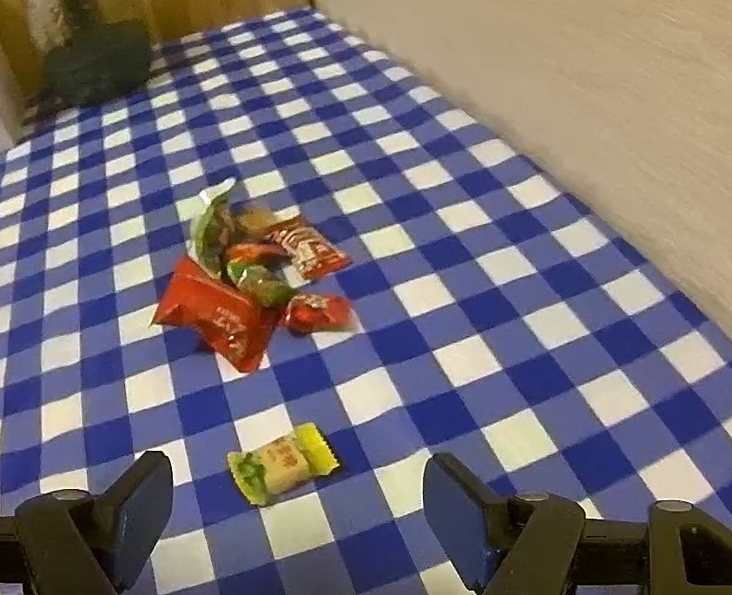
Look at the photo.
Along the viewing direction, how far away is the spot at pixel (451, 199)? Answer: 0.437 m
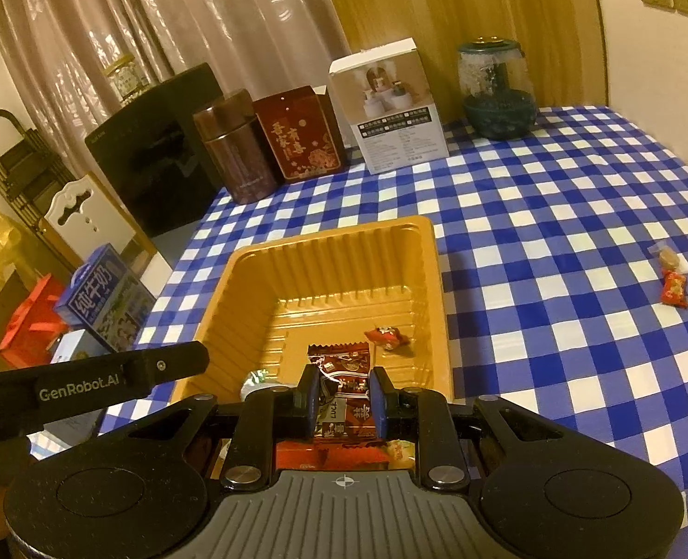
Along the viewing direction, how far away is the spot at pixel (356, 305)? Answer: 0.351 m
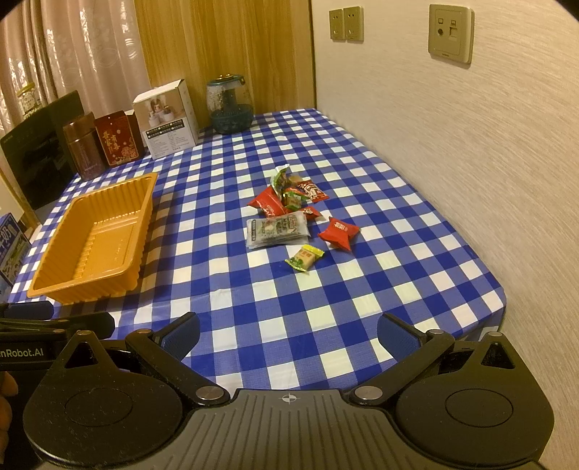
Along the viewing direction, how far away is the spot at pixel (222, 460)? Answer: 0.037 m
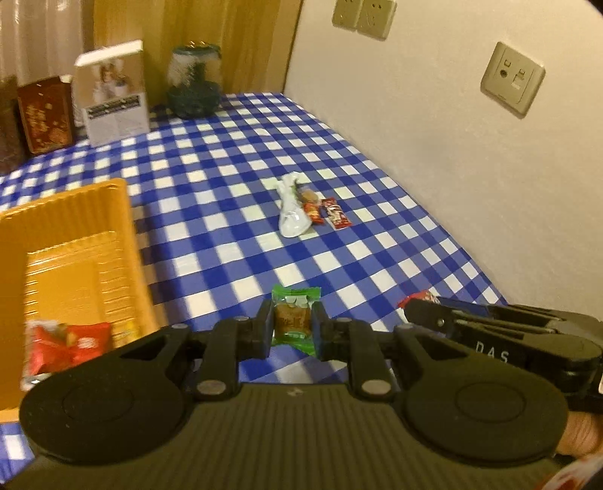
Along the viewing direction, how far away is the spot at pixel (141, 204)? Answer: 0.364 m
